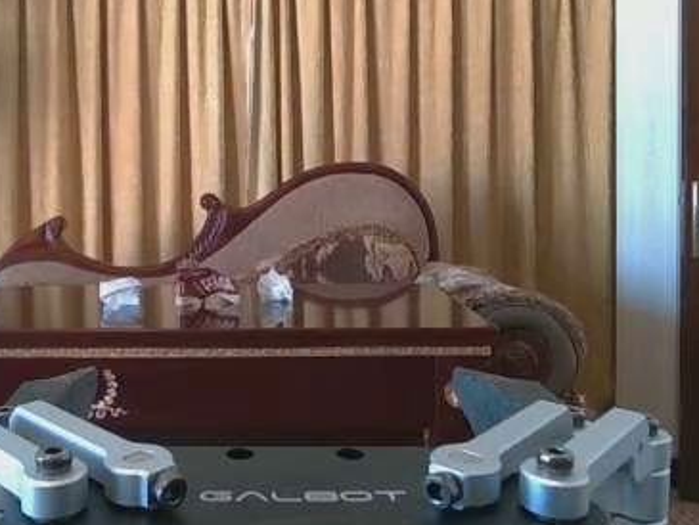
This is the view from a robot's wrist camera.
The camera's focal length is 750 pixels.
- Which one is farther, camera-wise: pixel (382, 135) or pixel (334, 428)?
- Pixel (382, 135).
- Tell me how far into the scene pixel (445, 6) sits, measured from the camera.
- 3257 mm.
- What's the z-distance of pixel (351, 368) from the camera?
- 1128 mm.
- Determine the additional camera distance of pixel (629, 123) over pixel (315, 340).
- 1744 mm.
